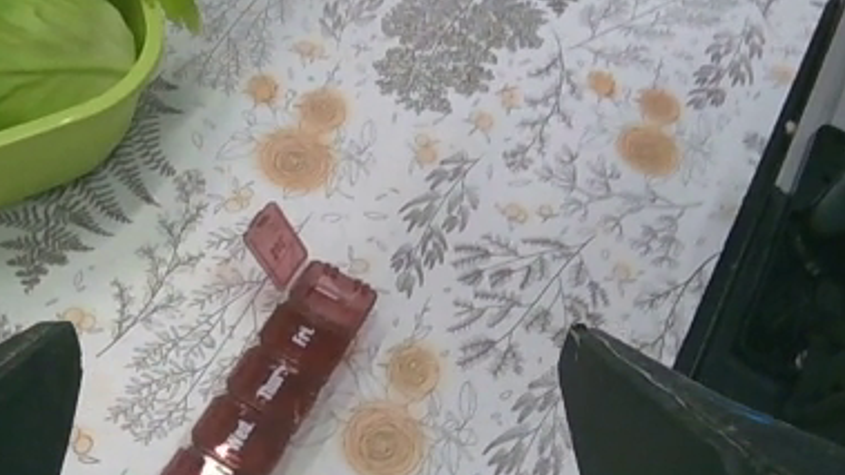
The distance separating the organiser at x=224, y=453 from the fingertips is 10 inches.
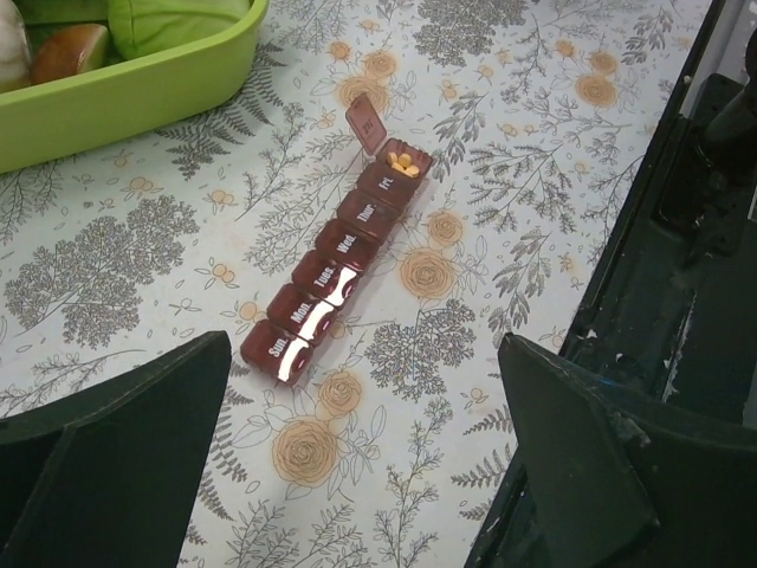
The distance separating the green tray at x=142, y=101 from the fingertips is 11 inches.
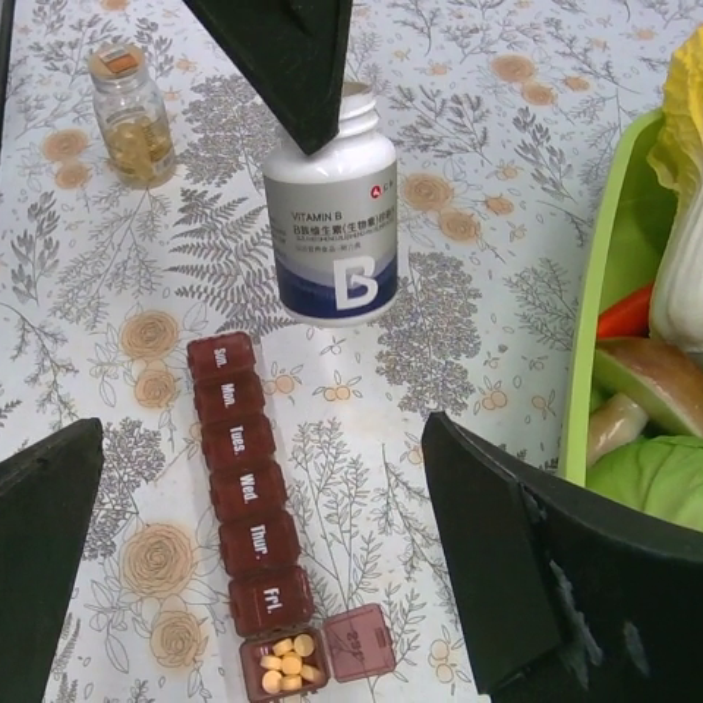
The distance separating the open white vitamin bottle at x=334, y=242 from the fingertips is 4 inches.
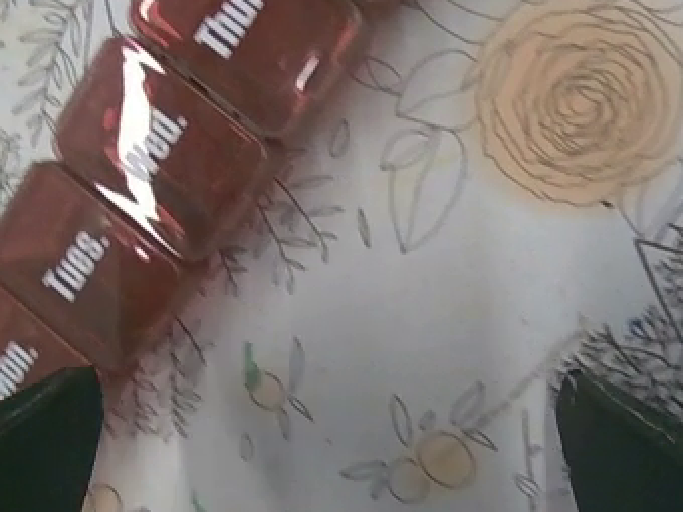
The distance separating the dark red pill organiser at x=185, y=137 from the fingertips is 2 inches.
